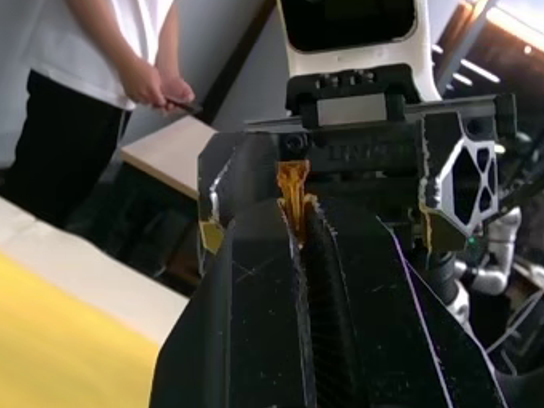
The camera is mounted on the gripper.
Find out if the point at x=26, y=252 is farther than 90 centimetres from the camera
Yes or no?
No
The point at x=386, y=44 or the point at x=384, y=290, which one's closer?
The point at x=384, y=290
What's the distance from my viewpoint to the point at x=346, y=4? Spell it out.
Eighteen centimetres
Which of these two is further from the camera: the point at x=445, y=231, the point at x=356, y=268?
The point at x=445, y=231
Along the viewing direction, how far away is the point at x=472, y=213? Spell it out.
Fifteen centimetres
